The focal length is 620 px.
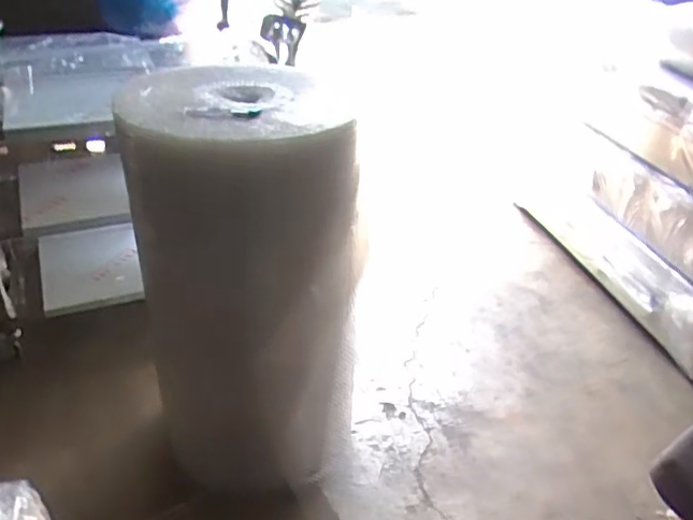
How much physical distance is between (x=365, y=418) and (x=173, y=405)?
2.066ft

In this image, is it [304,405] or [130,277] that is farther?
[130,277]

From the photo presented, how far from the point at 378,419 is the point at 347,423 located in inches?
13.27

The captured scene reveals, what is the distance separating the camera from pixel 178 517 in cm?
159.3

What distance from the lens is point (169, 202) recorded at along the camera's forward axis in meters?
1.423

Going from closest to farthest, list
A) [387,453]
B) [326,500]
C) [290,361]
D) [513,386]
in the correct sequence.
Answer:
[290,361] → [326,500] → [387,453] → [513,386]

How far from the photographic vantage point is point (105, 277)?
2.300m

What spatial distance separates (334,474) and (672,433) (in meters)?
1.085

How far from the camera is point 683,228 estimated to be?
1974 millimetres

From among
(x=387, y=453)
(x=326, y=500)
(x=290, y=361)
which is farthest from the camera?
(x=387, y=453)

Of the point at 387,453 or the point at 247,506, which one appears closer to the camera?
the point at 247,506

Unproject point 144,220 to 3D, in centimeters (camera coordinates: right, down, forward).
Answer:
(-48.6, -9.4, 149.3)

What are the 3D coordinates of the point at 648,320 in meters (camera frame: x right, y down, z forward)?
(1.105, 0.222, 2.232)

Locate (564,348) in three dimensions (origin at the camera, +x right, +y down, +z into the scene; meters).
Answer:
(0.807, 0.328, 2.262)

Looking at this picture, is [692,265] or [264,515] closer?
[264,515]

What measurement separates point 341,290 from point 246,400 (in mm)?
369

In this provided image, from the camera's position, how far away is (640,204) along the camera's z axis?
228.4 cm

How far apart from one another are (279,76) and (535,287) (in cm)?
164.3

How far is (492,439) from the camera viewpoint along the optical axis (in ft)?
6.289

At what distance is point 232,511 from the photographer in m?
1.610

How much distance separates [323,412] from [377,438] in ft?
1.196

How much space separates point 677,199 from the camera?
6.921 ft

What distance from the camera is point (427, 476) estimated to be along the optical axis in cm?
178.1
